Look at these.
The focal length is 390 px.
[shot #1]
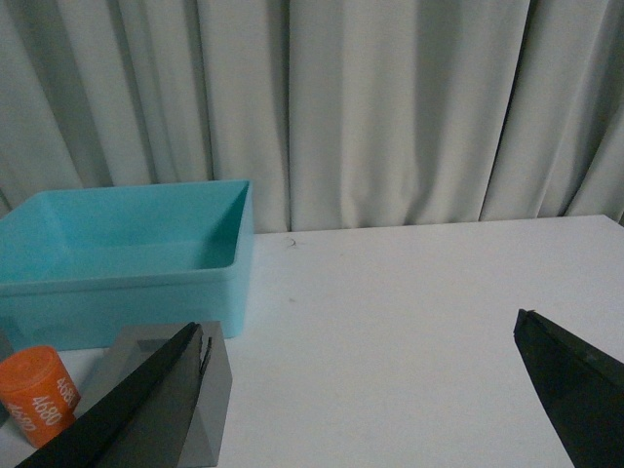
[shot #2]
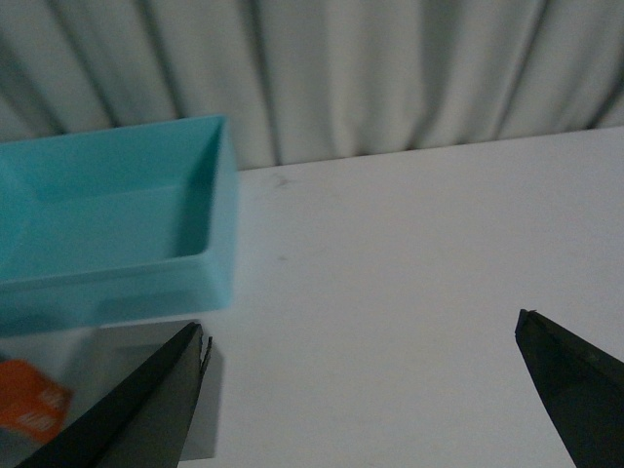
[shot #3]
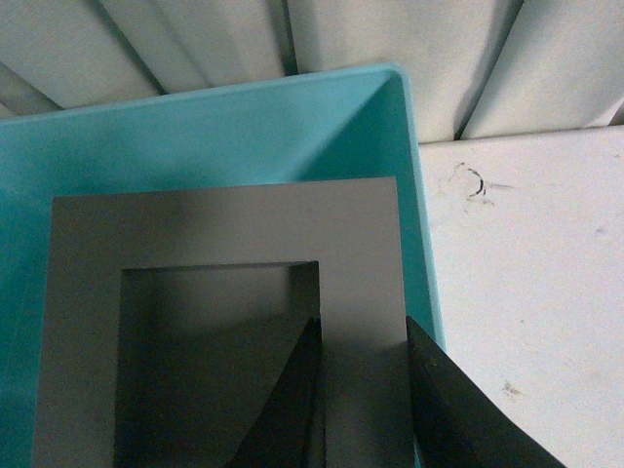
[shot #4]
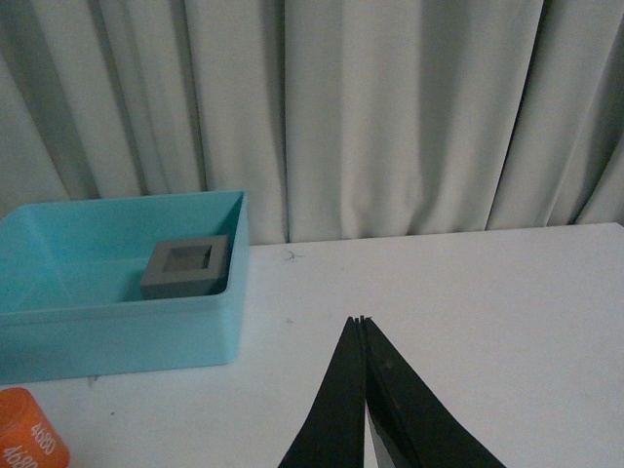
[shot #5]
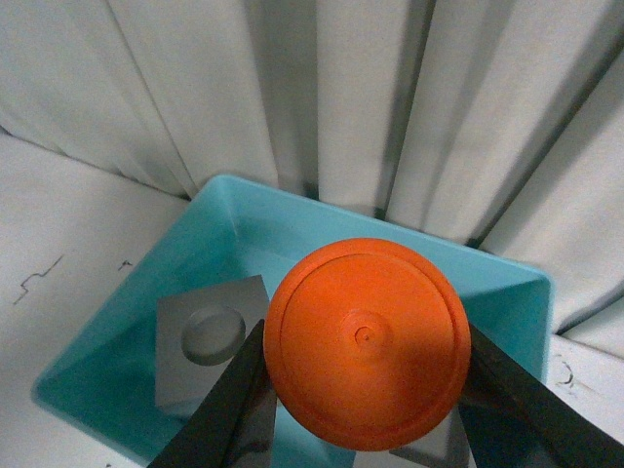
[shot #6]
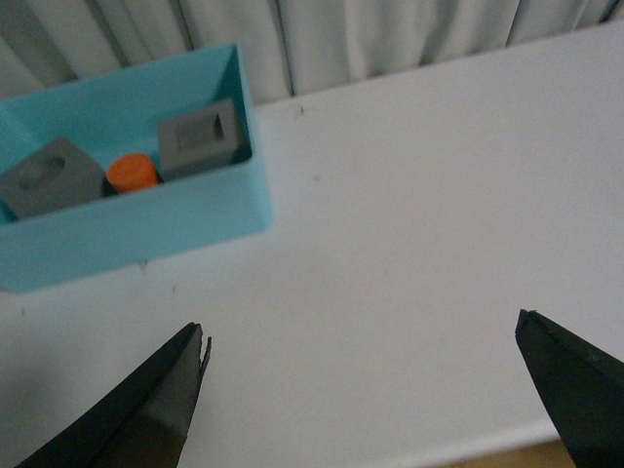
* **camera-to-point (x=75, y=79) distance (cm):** 49.7
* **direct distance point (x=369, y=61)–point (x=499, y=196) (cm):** 27.5
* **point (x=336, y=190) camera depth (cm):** 44.8
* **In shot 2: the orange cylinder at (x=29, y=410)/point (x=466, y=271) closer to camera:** orange cylinder at (x=29, y=410)
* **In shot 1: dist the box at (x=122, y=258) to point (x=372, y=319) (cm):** 39.1
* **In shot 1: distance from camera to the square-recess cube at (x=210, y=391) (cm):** 32.7
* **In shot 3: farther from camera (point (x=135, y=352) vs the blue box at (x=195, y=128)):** blue box at (x=195, y=128)
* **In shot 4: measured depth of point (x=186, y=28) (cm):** 45.0
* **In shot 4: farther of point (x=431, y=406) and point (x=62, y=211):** point (x=62, y=211)
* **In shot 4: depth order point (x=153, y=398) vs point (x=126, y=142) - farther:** point (x=126, y=142)
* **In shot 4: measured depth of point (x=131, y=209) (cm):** 55.0
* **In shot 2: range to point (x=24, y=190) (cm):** 53.7
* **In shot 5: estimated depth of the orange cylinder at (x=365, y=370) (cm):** 8.2
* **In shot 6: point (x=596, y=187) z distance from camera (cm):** 40.2
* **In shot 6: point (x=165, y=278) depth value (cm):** 40.8
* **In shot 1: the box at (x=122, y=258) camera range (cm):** 59.2
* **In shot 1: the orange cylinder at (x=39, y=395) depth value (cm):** 30.4
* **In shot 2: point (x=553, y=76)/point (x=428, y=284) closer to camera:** point (x=428, y=284)
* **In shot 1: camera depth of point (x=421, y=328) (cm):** 45.1
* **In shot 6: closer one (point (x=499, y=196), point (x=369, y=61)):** point (x=499, y=196)
